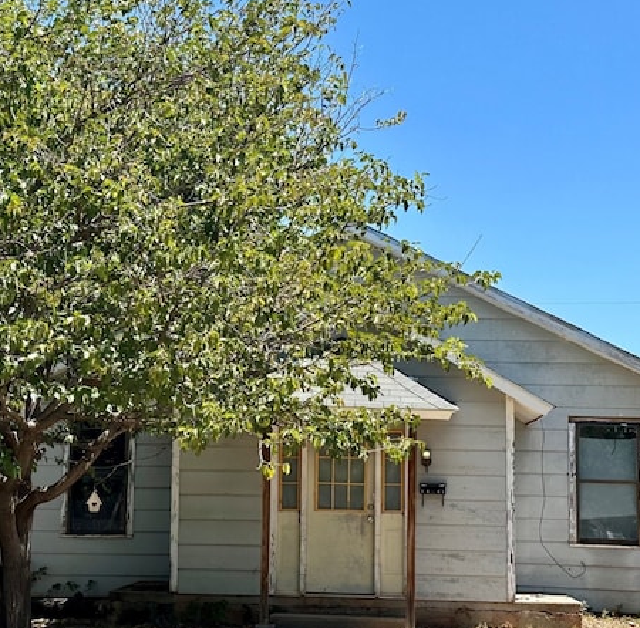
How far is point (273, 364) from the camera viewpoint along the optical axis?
34.4 feet

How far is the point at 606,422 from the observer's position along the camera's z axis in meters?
16.5

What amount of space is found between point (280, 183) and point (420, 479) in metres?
5.41

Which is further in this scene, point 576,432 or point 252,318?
point 576,432

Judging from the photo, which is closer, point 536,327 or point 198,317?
point 198,317

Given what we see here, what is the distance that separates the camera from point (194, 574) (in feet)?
47.5

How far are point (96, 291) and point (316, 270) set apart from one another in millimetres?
2329

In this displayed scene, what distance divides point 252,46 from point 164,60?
177 cm

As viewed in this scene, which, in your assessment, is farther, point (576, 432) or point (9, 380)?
point (576, 432)

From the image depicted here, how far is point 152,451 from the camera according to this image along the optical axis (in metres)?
16.0

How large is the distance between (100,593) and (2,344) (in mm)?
8112

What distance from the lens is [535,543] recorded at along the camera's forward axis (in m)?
16.3

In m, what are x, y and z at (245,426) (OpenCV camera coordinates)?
(-0.61, 0.93, 9.77)

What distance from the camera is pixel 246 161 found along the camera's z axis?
396 inches

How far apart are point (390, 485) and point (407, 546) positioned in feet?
4.35

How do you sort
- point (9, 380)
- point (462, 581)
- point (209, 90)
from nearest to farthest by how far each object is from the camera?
point (9, 380), point (209, 90), point (462, 581)

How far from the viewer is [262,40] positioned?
12.1 m

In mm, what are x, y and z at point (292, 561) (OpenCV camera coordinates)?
(-338, 3029, 14520)

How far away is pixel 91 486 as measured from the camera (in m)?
15.8

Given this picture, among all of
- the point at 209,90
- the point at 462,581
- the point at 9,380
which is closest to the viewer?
the point at 9,380

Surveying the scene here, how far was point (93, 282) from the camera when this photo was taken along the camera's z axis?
8899 mm

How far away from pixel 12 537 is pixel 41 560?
4.52 m

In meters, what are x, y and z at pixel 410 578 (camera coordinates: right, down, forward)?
(1.02, 3.00, 13.48)
